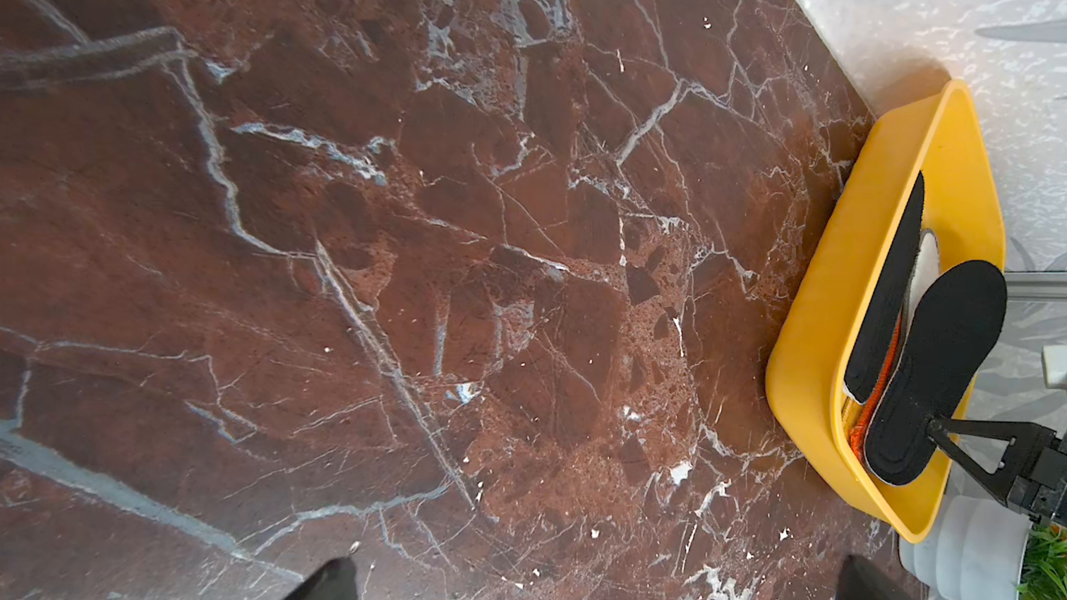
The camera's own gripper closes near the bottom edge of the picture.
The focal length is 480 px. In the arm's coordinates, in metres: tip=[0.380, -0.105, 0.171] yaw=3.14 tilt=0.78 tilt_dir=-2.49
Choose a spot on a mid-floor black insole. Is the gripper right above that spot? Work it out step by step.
Mid-floor black insole: pixel (891, 287)
Spot straight below the gripper: (389, 424)
Gap right in the picture: about 0.419 m
Gap up in the picture: about 0.062 m
Picture right, in the arm's axes = (cos(yaw), sin(yaw)) = (cos(3.14), sin(3.14)) = (-1.000, 0.002)
Picture up, in the arm's axes = (-sin(yaw), cos(yaw)) = (-0.002, -1.000)
Move = gap right * picture right + gap up * picture up = 0.419 * (-1.000, 0.002) + 0.062 * (-0.002, -1.000) = (-0.419, -0.061) m
New position = tip + move = (0.380, -0.105) + (-0.419, -0.061) = (-0.039, -0.166) m
Distance to move = sqrt((-0.419)^2 + (-0.061)^2) = 0.423 m
Lined up (within 0.02 m)? 0.423 >= 0.02, so no
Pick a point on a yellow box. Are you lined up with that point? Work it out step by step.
Yellow box: pixel (924, 137)
Spot straight below the gripper: (389, 424)
Gap right in the picture: about 0.393 m
Gap up in the picture: about 0.176 m
Picture right, in the arm's axes = (cos(yaw), sin(yaw)) = (cos(3.14), sin(3.14)) = (-1.000, 0.002)
Picture up, in the arm's axes = (-sin(yaw), cos(yaw)) = (-0.002, -1.000)
Move = gap right * picture right + gap up * picture up = 0.393 * (-1.000, 0.002) + 0.176 * (-0.002, -1.000) = (-0.393, -0.175) m
New position = tip + move = (0.380, -0.105) + (-0.393, -0.175) = (-0.013, -0.280) m
Distance to move = sqrt((-0.393)^2 + (-0.175)^2) = 0.430 m
Lined up (within 0.02 m)? 0.430 >= 0.02, so no
